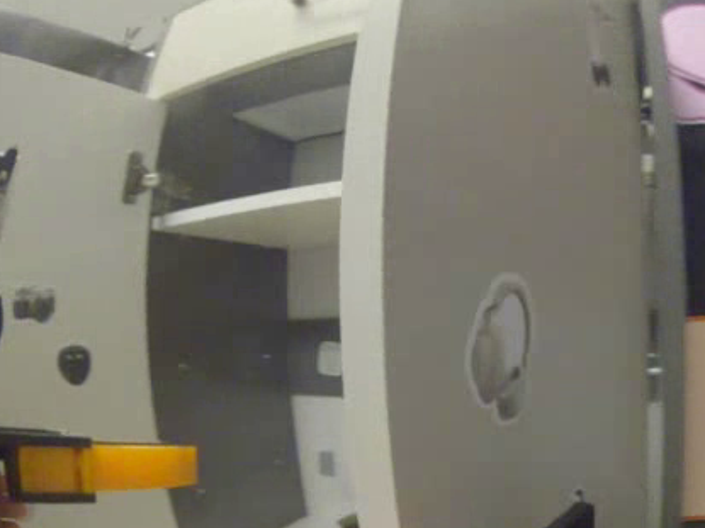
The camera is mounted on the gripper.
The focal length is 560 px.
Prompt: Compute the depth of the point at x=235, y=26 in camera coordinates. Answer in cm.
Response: 56.3 cm

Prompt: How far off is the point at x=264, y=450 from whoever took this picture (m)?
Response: 0.732 m

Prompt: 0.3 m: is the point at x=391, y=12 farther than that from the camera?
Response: No

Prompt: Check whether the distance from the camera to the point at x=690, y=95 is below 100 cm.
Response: Yes

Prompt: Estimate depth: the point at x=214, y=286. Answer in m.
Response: 0.699 m

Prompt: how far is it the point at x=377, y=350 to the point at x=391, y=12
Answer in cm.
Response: 11.4 cm

